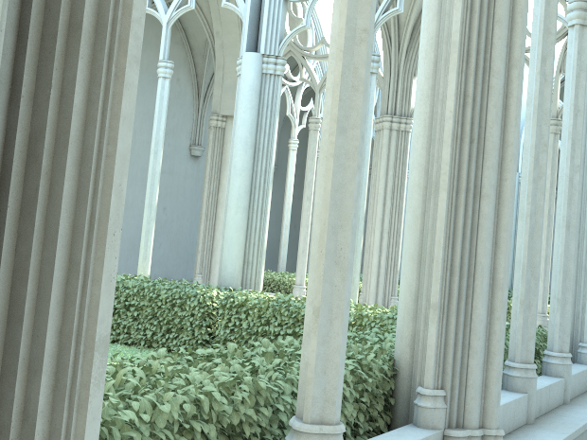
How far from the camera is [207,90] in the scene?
23.3 meters

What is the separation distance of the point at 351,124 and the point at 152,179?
8.88 meters

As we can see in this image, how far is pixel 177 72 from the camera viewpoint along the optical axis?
74.0ft

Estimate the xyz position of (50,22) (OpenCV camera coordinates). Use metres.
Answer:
(-0.56, -0.46, 1.94)

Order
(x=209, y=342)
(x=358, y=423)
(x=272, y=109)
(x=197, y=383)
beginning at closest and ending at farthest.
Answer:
(x=197, y=383) < (x=358, y=423) < (x=209, y=342) < (x=272, y=109)

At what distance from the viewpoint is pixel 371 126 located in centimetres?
1056

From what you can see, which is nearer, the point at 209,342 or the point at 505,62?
the point at 505,62

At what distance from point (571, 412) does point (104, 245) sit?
6078mm

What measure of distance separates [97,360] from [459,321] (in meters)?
3.24

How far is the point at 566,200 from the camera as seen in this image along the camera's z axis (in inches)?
299

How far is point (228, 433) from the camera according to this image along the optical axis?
12.1 feet

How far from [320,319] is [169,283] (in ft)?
24.5

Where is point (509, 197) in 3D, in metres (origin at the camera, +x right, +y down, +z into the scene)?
(1.28, -0.13, 4.93)

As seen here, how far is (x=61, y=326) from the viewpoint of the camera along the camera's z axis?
194cm

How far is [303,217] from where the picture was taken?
53.1 feet

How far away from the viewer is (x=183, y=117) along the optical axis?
22.9 m

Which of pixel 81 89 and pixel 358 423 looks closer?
pixel 81 89

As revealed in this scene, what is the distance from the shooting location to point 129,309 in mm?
11064

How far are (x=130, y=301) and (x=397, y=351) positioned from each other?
646cm

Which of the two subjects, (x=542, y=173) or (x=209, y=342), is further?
(x=209, y=342)

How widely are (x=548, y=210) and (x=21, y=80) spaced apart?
12.9 meters

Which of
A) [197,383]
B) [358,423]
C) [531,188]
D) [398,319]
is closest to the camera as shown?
[197,383]

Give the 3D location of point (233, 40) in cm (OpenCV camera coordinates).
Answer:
(-122, -365, 1691)
